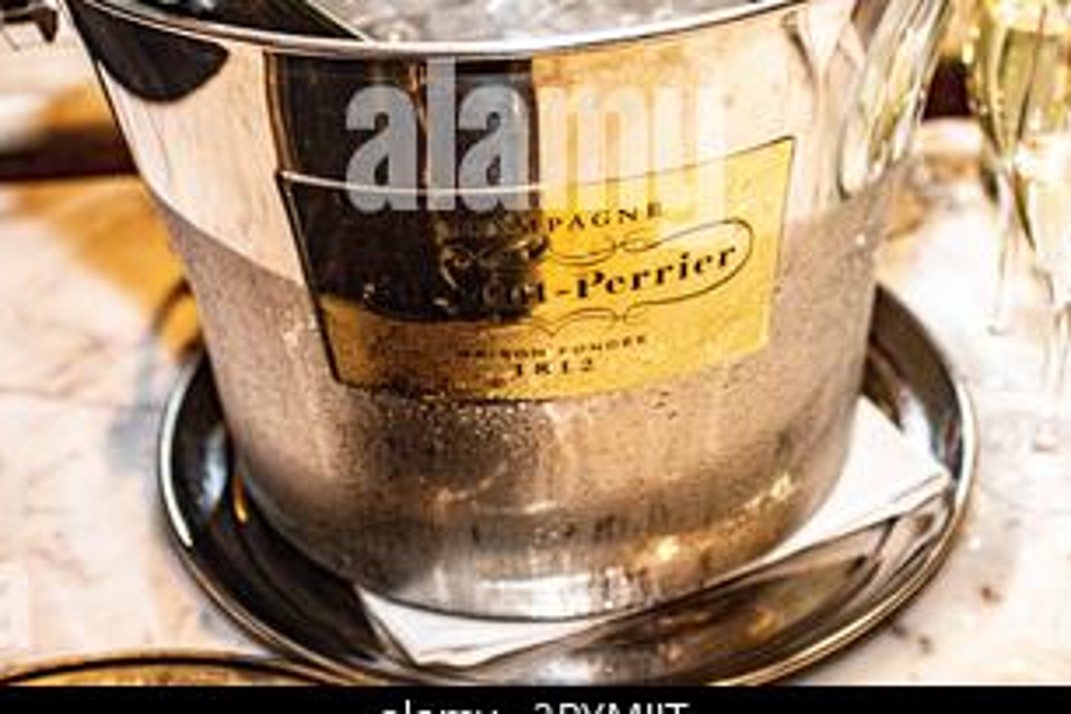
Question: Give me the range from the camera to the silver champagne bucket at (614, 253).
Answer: 0.777 m

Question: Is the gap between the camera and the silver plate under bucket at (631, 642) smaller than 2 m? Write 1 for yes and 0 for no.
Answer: 1

